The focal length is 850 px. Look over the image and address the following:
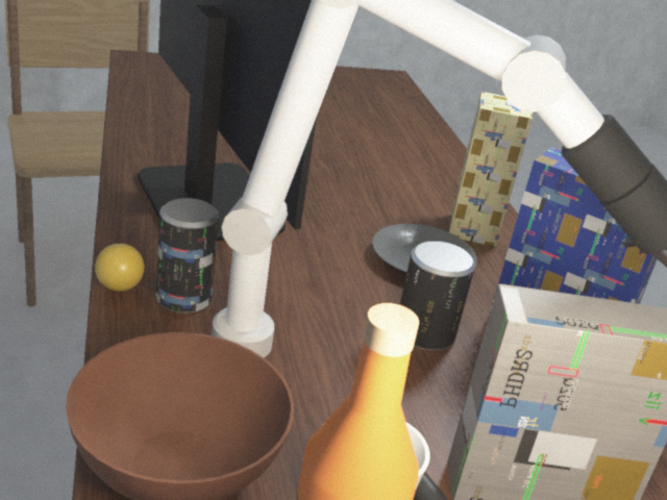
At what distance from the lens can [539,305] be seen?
2.328ft

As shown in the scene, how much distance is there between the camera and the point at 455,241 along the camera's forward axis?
120.6 cm

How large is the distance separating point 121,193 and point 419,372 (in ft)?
1.74

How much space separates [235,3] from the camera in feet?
3.43

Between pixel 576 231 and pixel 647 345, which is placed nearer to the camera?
pixel 647 345

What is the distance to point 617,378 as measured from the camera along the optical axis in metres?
0.71

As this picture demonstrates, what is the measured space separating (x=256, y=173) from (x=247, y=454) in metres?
0.27

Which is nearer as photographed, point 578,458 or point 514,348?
point 514,348

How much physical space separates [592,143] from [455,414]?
0.33m

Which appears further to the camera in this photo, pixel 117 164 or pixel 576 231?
pixel 117 164

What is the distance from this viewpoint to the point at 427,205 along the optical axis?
4.361 feet

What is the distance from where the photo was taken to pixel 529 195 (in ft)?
3.25

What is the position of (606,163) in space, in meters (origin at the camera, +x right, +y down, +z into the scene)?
(0.233, -0.075, 0.732)

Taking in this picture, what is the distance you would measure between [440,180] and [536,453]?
73.0 cm

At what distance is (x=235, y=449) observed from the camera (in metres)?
0.80

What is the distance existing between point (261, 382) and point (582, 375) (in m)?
0.29

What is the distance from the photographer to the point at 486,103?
116.9 cm

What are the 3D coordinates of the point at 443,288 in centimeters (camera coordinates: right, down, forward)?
(12.2, 4.2, 94.7)

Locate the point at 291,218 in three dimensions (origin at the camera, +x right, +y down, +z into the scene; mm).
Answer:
(-47, -36, 947)

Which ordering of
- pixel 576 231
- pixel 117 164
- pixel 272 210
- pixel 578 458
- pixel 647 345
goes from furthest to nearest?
pixel 117 164 → pixel 576 231 → pixel 272 210 → pixel 578 458 → pixel 647 345

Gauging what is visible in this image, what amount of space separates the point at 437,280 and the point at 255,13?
375mm

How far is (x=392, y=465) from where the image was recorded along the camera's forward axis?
52.6 cm

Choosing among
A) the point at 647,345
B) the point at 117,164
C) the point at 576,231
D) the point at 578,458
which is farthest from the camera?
the point at 117,164
